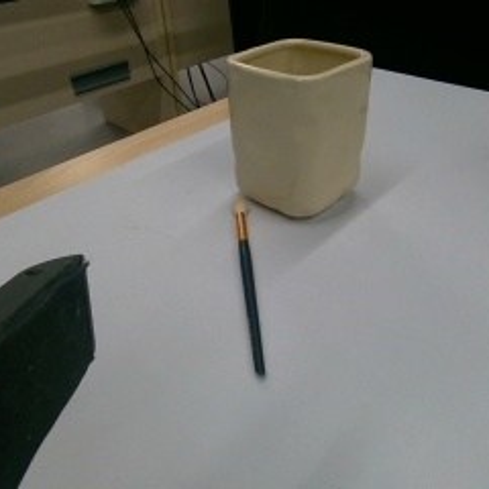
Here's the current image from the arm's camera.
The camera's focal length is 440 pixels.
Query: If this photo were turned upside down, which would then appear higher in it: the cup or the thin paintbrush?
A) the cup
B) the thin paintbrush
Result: B)
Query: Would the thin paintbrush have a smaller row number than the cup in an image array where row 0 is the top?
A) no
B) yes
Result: A)
